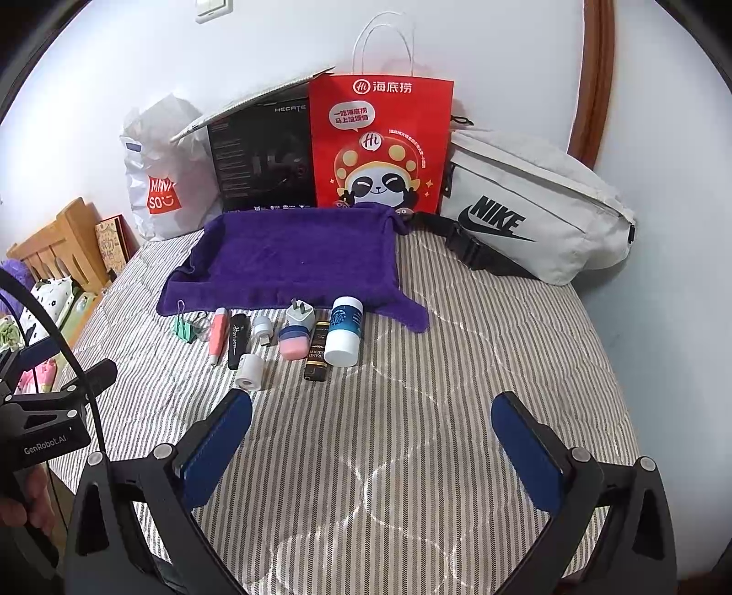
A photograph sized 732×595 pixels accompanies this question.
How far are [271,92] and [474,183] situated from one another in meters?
0.348

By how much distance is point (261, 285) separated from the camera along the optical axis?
0.333 m

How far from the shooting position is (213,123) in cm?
37.3

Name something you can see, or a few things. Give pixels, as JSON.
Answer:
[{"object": "wall", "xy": [503, 51]}]

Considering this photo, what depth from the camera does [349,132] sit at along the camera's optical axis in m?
0.396

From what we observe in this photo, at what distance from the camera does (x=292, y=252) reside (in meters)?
0.434

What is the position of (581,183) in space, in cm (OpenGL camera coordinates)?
(29.8, 18.1, -28.5)

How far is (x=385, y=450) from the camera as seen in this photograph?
24.0 cm

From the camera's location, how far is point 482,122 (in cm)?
44.8

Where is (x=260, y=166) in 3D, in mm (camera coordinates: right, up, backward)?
(-212, 274, -451)

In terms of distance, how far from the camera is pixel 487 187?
1.292ft

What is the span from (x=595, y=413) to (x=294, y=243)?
0.515m

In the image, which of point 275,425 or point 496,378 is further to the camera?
point 496,378

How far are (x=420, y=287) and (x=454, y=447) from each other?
0.223m

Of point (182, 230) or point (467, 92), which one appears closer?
point (467, 92)

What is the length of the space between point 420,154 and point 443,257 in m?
0.182

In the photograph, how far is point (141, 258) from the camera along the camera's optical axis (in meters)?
0.454

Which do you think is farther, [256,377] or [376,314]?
[376,314]
